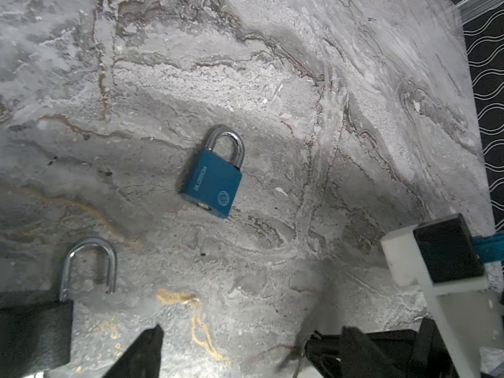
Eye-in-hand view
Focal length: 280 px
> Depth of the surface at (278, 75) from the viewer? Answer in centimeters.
26.9 centimeters
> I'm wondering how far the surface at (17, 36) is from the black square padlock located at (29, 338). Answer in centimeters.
14.7 centimeters
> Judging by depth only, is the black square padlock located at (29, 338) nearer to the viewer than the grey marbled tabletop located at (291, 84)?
yes
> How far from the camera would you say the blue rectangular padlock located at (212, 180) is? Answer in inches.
7.6 inches
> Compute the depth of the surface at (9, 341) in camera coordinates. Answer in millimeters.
125 millimeters
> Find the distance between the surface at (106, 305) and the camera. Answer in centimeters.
16.0 centimeters
